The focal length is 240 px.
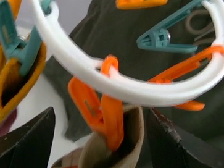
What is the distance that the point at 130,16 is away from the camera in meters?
0.369

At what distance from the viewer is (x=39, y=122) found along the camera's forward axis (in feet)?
0.372

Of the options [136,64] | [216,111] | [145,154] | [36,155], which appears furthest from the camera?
[145,154]

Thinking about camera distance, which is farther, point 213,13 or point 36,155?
point 213,13

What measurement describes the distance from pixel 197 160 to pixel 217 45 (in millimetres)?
90

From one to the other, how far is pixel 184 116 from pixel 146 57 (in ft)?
0.365

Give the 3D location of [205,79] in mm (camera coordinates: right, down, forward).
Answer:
(48, -2, 125)

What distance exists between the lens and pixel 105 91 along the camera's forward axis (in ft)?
0.345

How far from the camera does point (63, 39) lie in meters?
0.106

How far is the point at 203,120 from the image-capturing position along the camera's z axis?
36.4 cm

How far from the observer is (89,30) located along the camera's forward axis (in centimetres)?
44.4

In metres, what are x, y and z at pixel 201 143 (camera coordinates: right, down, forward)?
(0.033, 0.022, 0.092)

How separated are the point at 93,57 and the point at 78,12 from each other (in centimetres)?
29.1

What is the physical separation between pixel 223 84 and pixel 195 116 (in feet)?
0.237

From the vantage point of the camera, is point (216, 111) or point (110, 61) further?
point (216, 111)

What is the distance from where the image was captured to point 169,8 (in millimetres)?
327

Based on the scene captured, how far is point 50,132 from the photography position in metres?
0.130

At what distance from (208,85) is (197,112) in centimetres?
25.5

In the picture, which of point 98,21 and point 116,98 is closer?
point 116,98

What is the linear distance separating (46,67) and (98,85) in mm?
505

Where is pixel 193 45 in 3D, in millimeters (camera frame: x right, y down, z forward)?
(99, -47, 294)

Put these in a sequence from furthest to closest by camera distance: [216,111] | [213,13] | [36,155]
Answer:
[216,111]
[213,13]
[36,155]

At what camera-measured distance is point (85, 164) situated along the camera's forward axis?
15.0 centimetres
